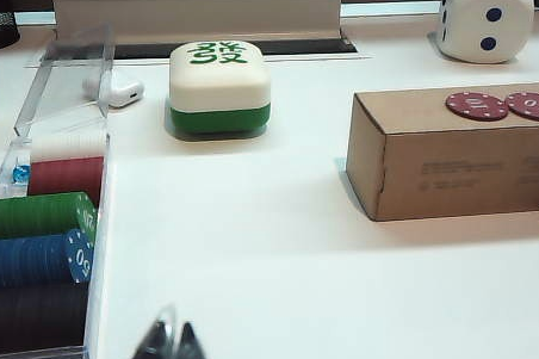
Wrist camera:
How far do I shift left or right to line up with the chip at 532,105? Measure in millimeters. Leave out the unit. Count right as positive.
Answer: 213
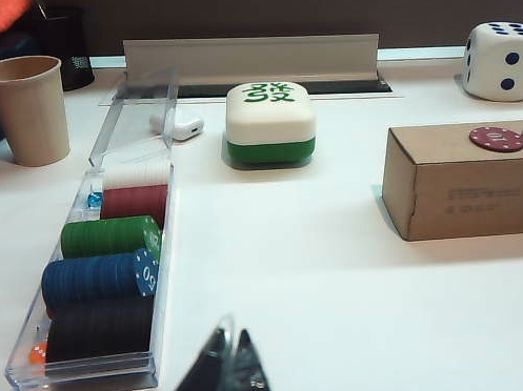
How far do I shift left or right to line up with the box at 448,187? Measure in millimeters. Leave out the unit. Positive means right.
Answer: 133
